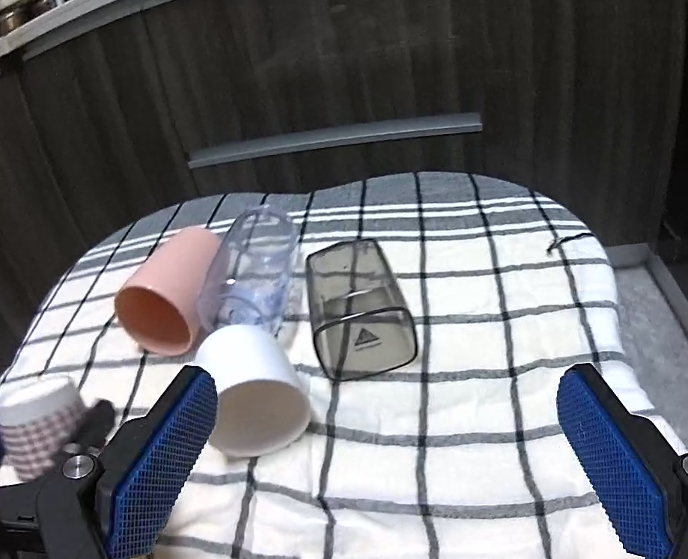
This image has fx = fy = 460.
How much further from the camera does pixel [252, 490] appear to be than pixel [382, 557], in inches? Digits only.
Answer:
1.7
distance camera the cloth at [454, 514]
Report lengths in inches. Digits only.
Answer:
8.9
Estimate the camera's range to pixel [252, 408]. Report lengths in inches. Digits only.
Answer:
10.2
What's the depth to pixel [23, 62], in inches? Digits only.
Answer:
30.1
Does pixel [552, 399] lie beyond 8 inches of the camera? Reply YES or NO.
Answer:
YES.
